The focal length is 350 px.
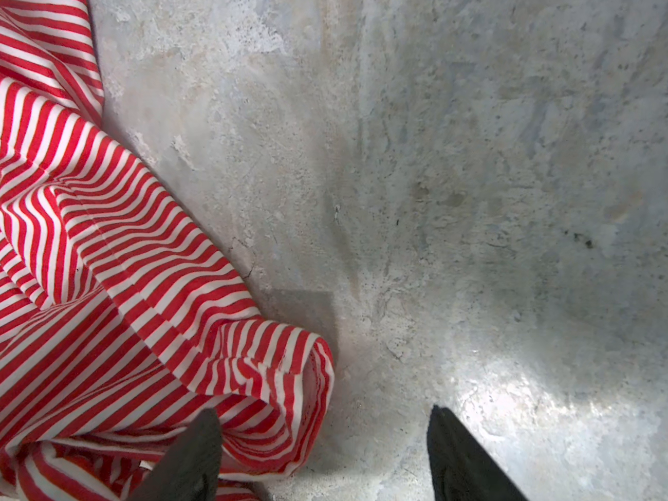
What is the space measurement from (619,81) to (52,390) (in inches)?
10.31

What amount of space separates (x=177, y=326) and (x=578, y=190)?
17.1 centimetres

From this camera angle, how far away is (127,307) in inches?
6.61

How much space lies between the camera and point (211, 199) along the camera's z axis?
187 millimetres

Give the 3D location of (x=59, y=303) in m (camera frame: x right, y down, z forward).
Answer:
(-0.173, 0.031, 0.214)

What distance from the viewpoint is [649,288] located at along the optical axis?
0.351 ft

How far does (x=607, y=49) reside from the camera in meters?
0.101

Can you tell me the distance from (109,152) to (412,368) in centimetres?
20.4

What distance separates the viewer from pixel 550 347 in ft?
0.401

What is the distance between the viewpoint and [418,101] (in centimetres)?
12.8

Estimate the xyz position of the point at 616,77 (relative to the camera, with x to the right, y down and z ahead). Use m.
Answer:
(0.082, -0.047, 0.101)

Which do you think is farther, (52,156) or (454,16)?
(52,156)

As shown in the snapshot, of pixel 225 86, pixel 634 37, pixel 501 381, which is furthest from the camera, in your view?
pixel 225 86

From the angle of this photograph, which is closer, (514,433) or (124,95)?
(514,433)

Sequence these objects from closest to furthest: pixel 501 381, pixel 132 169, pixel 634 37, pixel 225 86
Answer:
1. pixel 634 37
2. pixel 501 381
3. pixel 225 86
4. pixel 132 169

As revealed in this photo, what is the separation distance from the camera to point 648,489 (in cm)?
11.6

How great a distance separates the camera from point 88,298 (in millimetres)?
190

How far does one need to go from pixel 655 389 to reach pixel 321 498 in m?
0.148

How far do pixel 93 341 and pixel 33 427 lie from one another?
41 mm

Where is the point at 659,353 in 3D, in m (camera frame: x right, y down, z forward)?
(0.096, 0.028, 0.109)

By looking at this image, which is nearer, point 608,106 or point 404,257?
point 608,106

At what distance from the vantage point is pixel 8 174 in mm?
211

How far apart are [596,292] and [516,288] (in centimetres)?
2.2
